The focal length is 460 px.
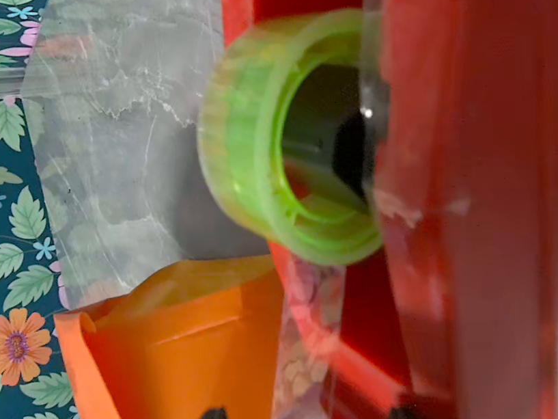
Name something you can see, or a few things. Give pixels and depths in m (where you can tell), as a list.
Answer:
- clear tape strip (304, 354)
- green roll (257, 143): 0.068 m
- red tape dispenser (505, 56): 0.057 m

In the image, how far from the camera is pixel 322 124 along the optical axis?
0.066m

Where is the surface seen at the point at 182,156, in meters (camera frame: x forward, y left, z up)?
(0.276, 0.056, 0.031)

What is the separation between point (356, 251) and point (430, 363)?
0.068ft

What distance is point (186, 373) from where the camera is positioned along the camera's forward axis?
0.546 ft

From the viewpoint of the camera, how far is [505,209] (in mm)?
67

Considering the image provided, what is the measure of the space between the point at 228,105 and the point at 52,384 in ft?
2.680

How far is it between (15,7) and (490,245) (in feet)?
2.021

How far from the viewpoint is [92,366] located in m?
0.169

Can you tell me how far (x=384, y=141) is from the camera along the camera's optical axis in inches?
2.45

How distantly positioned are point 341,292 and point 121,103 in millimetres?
293

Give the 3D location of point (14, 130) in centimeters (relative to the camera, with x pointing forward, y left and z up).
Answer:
(75.3, 42.3, 12.3)

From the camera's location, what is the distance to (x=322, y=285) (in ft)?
0.320

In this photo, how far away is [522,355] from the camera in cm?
8.4

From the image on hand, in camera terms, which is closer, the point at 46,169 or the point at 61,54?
the point at 61,54

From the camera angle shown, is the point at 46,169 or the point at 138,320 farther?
the point at 46,169

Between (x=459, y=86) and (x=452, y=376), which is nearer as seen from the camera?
(x=459, y=86)

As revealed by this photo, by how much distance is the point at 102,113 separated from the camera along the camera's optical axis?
38.4 cm
